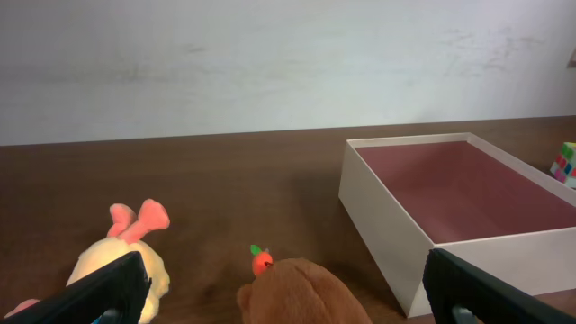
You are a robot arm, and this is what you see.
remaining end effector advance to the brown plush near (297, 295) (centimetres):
6.0
